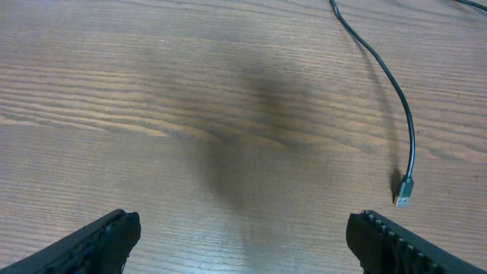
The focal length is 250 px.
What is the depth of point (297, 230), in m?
0.26
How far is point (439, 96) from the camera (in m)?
0.31
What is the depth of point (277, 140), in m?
0.29
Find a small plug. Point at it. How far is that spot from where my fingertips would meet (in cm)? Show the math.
Where the fingertips would meet: at (242, 225), depth ~ 9.5 cm
Small plug: at (401, 200), depth ~ 26.2 cm
Forward = object depth - fingertip depth = 26.2 - 9.5 = 16.7 cm
Right of the fingertips ~ 16.8 cm
Down from the fingertips ~ 3.4 cm
Total distance = sqrt(forward**2 + right**2 + down**2) = sqrt(16.7**2 + 16.8**2 + 3.4**2) = 23.9 cm
